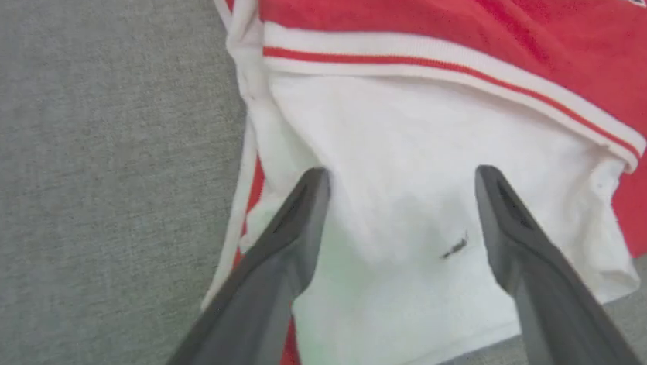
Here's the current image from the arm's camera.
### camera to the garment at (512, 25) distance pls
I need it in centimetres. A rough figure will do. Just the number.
14

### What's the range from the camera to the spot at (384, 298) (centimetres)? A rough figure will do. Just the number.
13

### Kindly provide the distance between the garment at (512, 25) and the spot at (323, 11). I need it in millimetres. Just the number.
80

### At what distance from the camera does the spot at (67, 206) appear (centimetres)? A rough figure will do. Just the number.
14

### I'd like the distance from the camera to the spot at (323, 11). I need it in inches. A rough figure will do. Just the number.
5

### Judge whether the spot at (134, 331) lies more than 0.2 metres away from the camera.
No

